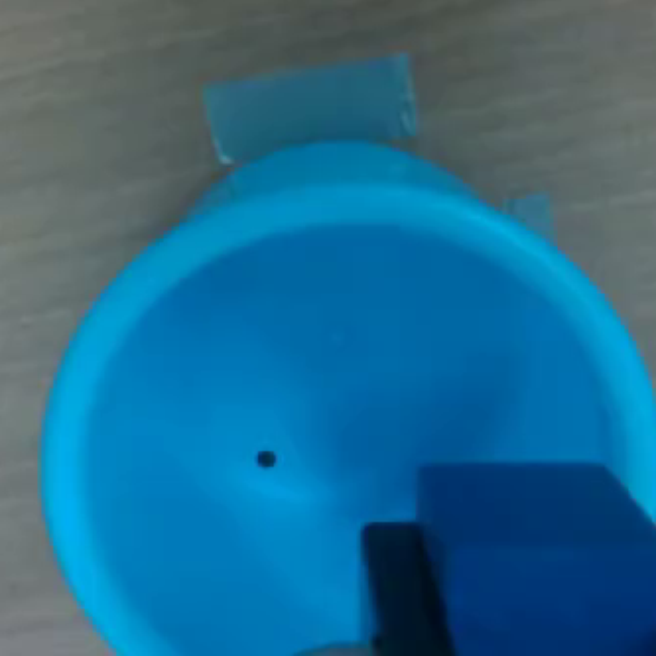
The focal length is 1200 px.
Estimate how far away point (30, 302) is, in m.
0.27
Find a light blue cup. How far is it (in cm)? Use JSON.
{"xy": [345, 326], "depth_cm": 26.2}
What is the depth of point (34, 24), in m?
0.25
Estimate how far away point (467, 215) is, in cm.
18.3
